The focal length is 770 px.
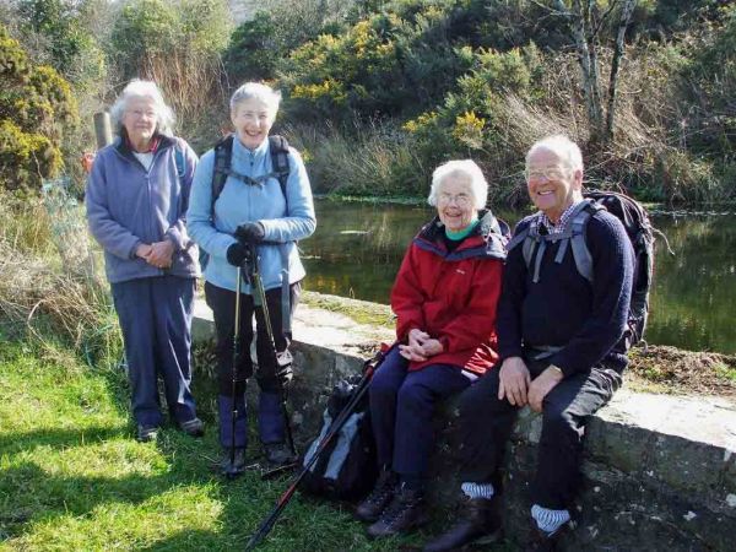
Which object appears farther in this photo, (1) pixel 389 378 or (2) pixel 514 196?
(2) pixel 514 196

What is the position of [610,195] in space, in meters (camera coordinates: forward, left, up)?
(2.88, -0.90, 0.30)

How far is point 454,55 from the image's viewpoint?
18.6 m

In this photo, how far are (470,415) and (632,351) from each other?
4.15 feet

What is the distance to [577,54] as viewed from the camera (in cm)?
1501

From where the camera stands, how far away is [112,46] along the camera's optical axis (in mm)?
26484

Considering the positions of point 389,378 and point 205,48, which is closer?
point 389,378

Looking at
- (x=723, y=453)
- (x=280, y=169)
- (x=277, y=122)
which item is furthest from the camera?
(x=277, y=122)

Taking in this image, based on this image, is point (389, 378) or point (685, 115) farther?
point (685, 115)

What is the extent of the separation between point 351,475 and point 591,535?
98 cm

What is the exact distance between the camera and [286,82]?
857 inches

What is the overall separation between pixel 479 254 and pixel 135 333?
189cm

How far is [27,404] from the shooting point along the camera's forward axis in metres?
4.26

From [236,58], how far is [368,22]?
666 cm

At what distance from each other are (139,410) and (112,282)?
678 mm

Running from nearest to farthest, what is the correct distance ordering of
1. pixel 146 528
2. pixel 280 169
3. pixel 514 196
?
pixel 146 528
pixel 280 169
pixel 514 196

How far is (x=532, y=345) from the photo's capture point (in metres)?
2.92

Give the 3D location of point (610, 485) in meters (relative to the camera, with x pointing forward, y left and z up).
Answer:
(2.65, -0.83, -0.72)

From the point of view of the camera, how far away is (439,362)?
3.08 m

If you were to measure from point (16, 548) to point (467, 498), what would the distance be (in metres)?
1.70

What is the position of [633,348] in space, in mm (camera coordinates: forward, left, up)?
(3783, -1299, -357)

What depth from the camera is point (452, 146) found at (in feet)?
49.1

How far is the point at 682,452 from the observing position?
247 centimetres
